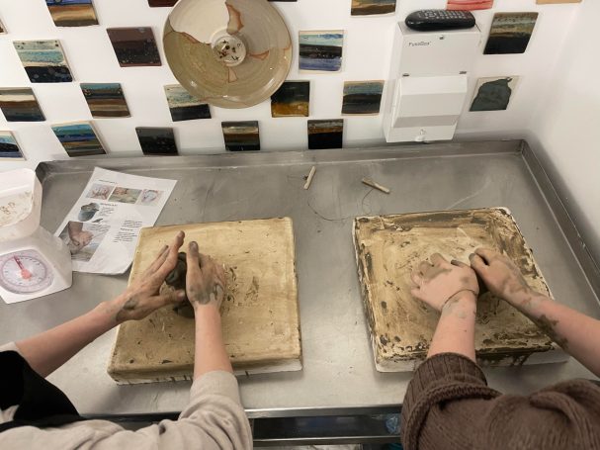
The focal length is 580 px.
Operator: I'm curious how long the lump of gray clay at pixel <180, 284> is. Measure in feet. Leave out the unit.
Robot: 0.4
Operator: Find the true width of the paper with photo. Measure in feet. Leave out the unit.
Robot: 0.6
Operator: The paper with photo vs the lump of gray clay at pixel <180, 284>, which is nearer the lens?
Robot: lump of gray clay
Operator: how far between the lump of gray clay at pixel <180, 284> and the paper with photo at pixel <112, 220>
Measure in feet. Leave out the unit.
Robot: 1.1
